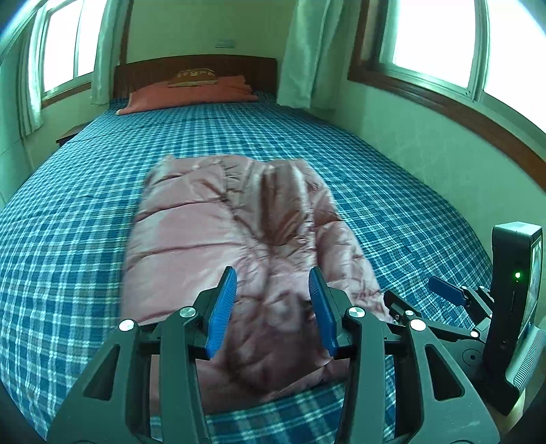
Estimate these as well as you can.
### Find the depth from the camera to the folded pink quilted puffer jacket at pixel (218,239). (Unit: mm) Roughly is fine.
195 mm

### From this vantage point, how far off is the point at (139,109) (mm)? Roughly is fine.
991 mm

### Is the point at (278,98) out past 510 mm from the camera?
yes

